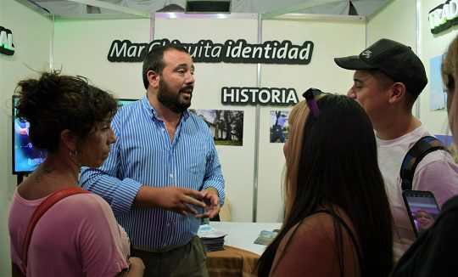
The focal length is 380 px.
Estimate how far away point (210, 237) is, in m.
2.914
